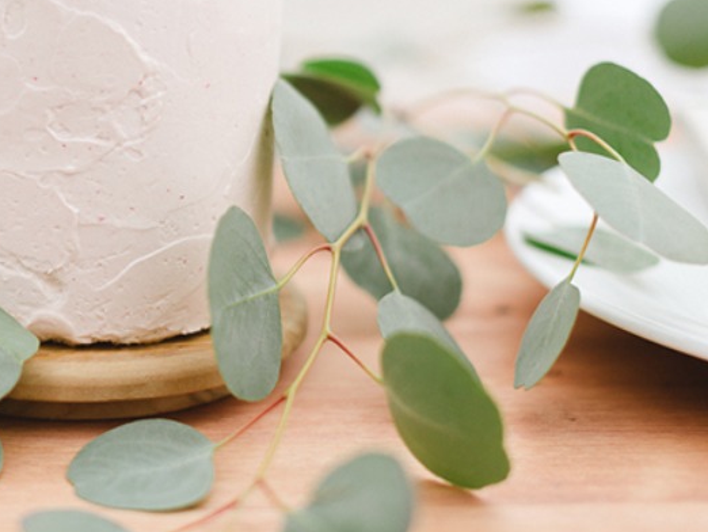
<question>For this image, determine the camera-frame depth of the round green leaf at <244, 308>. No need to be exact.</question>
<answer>66 cm.</answer>
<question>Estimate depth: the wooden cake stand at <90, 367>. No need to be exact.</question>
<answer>68 cm.</answer>
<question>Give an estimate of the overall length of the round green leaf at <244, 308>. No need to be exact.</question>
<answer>6 cm.</answer>
